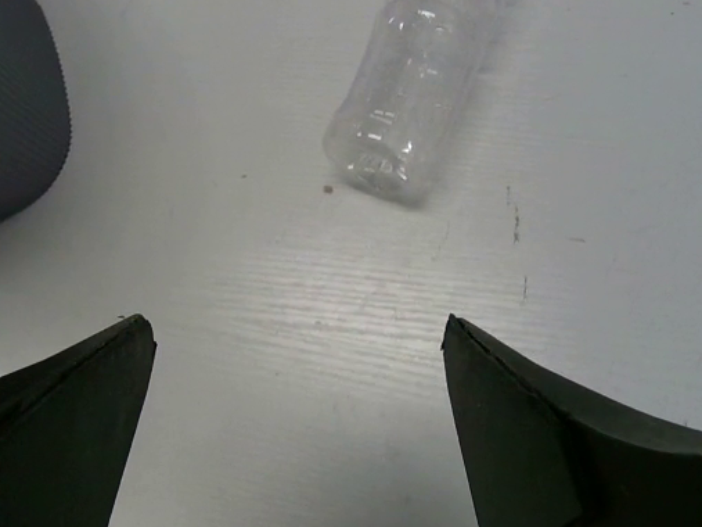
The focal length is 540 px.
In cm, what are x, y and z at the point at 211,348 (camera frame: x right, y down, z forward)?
(-8.3, 5.0, 31.7)

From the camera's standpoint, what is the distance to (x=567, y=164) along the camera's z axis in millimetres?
315

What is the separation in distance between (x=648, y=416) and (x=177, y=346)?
11.06 inches

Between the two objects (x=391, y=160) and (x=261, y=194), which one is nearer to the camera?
(x=391, y=160)

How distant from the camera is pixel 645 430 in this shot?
77mm

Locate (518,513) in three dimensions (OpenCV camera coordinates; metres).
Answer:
(0.029, 0.044, 0.095)

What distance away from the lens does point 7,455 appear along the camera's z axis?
0.257 feet

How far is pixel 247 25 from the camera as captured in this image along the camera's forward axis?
14.44 inches

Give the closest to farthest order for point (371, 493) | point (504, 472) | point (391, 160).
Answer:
point (504, 472), point (371, 493), point (391, 160)

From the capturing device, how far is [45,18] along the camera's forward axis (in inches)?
15.47

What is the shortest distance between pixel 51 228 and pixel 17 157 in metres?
0.050

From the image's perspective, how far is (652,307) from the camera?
0.952 feet

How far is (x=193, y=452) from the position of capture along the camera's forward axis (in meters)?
0.304

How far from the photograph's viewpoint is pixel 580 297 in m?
0.296

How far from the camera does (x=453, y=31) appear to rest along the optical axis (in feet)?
1.078

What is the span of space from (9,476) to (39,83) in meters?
0.335

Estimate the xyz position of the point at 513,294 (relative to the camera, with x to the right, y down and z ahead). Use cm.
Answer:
(8.8, 1.7, 30.1)

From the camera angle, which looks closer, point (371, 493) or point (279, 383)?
point (371, 493)

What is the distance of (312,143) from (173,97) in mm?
105

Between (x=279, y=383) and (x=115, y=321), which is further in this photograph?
(x=115, y=321)

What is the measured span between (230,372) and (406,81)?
0.648ft

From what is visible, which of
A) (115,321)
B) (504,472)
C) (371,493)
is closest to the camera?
(504,472)

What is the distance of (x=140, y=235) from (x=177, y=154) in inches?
2.29
